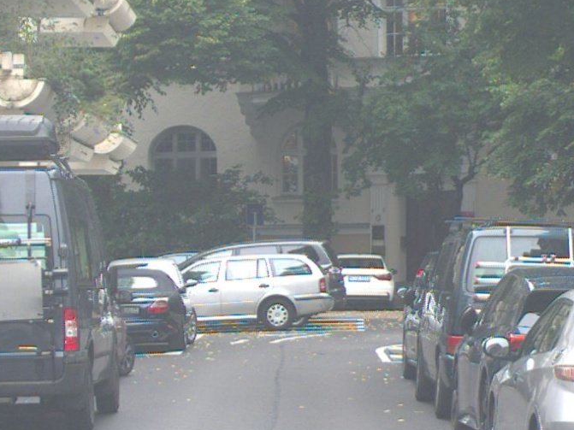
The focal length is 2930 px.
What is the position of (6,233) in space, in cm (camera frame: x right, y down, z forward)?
(-243, 16, 2537)

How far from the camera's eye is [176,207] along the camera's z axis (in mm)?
78101

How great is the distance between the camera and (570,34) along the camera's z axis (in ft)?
158

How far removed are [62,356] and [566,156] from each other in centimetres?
4443

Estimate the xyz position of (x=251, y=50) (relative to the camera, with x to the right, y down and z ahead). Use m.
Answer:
(-0.86, -3.93, 70.30)

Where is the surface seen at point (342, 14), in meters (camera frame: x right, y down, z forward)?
(1.44, -5.17, 76.11)

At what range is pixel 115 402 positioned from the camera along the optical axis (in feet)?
85.0

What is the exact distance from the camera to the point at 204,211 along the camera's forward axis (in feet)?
256

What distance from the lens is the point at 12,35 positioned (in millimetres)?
51603

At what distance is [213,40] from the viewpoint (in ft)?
229

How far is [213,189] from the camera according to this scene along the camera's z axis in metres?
77.7

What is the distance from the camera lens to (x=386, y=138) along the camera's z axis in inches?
2956

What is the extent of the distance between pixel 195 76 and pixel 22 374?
45.7 metres

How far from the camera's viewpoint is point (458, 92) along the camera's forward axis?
235 feet

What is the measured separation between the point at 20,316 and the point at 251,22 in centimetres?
4507
